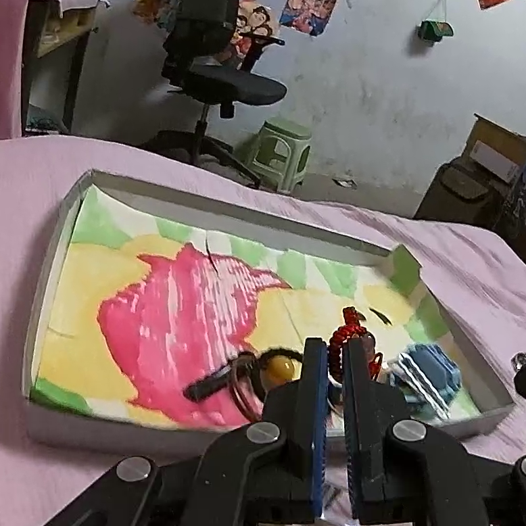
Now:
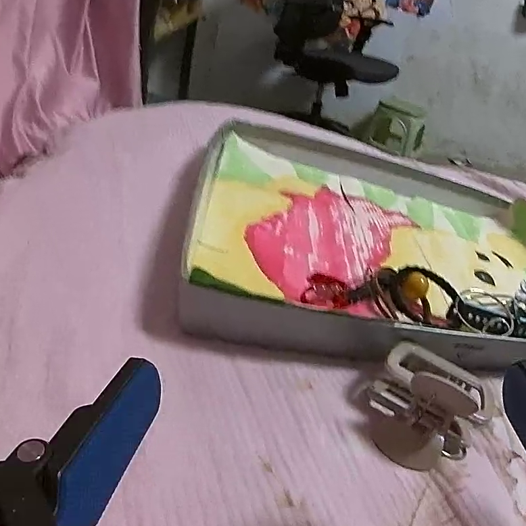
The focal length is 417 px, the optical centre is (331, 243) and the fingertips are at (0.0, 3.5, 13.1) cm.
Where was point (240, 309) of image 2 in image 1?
[83, 426]
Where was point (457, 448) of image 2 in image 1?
out of view
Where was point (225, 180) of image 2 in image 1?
[80, 245]
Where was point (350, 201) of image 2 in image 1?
[215, 262]
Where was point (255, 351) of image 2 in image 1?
[109, 459]
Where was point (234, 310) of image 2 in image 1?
[78, 427]
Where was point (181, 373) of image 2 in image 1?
[35, 491]
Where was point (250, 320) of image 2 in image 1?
[96, 435]
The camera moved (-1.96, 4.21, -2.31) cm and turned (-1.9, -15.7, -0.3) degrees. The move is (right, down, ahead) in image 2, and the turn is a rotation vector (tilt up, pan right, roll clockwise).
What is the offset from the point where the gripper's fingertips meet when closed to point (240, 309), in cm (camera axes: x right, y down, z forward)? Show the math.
Same point in image 1: (83, 426)
Lens distortion: too large to triangulate
Estimated depth ≈ 19.4 cm
Right of the camera ≈ -4.4 cm
Down from the camera ≈ 3.2 cm
From the fingertips = (right, down, depth) - fingertips = (-4.4, 3.2, 19.4) - (0.0, 3.5, 13.1) = (-4.4, -0.3, 6.3) cm
Between the fingers? no
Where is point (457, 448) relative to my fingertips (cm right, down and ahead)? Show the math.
Same point in image 1: out of view, so can't triangulate
Estimated depth ≈ 18.4 cm
Right of the camera ≈ 6.3 cm
Down from the camera ≈ 10.3 cm
From the fingertips = (right, down, depth) - fingertips = (6.3, 10.3, 18.4) - (0.0, 3.5, 13.1) = (6.3, 6.8, 5.3) cm
Between the fingers? no
